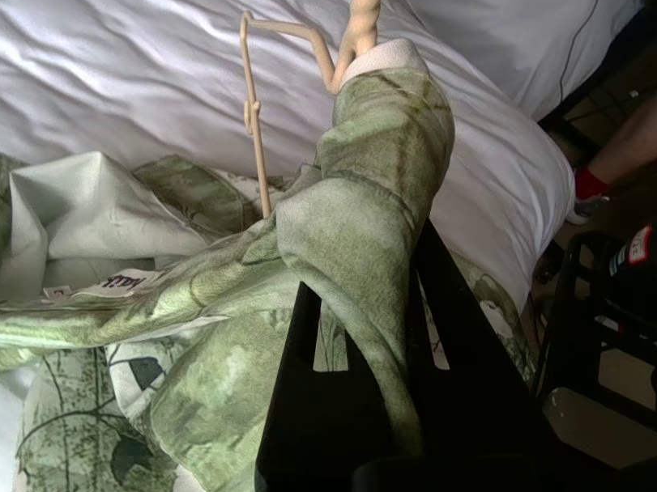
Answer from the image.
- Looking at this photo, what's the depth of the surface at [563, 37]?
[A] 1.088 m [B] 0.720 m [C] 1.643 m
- A
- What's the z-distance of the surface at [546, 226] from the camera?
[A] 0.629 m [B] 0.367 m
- A
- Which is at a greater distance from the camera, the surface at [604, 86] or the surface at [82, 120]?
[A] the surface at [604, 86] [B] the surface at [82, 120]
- A
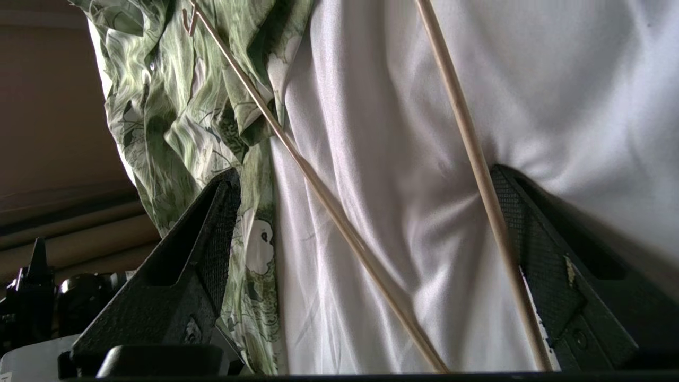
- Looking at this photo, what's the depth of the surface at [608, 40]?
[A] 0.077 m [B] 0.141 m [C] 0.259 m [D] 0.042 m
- A
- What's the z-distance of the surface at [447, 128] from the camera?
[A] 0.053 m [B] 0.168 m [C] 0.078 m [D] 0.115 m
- D
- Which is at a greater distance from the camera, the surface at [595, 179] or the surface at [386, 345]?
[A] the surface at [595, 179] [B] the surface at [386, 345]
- B
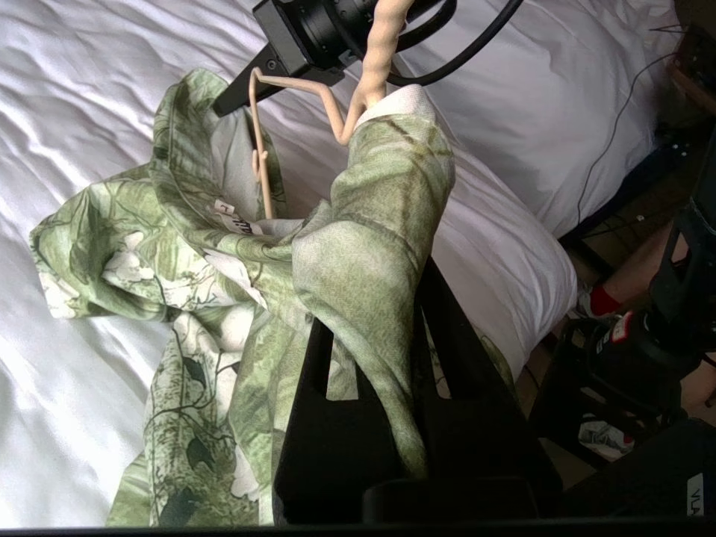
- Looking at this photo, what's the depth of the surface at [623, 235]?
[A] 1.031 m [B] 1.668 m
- B
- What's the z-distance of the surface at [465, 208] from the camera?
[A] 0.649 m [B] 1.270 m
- A
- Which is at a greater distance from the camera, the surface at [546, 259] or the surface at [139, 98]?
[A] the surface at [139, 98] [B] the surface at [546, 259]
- B
